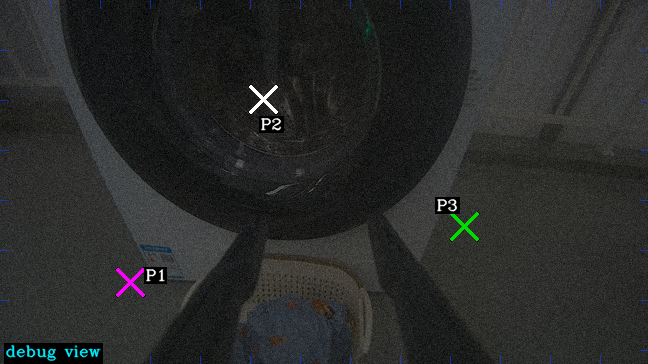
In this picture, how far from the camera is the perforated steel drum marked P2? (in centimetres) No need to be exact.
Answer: 38 cm
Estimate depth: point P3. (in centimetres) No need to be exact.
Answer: 80 cm
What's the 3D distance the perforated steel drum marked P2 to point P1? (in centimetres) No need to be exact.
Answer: 53 cm
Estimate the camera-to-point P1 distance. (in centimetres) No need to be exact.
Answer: 57 cm
